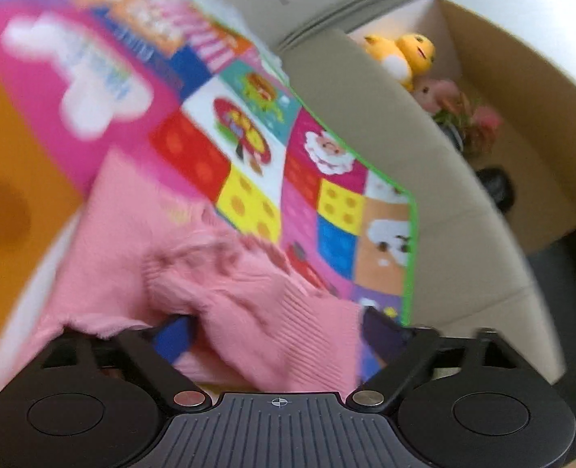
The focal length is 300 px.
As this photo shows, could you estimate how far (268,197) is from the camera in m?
0.404

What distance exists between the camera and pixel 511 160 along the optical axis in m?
1.012

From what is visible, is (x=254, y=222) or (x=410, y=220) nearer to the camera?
(x=254, y=222)

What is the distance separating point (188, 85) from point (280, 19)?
5.993 feet

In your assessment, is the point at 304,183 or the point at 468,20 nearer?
the point at 304,183

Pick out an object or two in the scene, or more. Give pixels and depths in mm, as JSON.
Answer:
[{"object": "play mat", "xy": [237, 139], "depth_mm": 404}]

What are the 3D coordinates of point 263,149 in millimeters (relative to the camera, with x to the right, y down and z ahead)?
(-39, -134, 471)

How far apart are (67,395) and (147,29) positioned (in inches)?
17.71

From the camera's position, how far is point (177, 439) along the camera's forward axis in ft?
0.150

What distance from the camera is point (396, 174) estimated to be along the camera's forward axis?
650mm

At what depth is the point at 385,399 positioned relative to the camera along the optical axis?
0.199 ft

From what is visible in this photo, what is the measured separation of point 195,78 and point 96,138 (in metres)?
0.253

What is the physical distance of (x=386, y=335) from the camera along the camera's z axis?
0.375 ft

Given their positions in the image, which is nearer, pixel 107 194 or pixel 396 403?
pixel 396 403

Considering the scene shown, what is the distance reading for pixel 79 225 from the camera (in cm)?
13.6

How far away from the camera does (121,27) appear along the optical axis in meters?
0.271

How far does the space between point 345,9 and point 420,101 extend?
0.895 m

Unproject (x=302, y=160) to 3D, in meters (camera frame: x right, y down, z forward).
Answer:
(0.030, -0.145, 0.592)
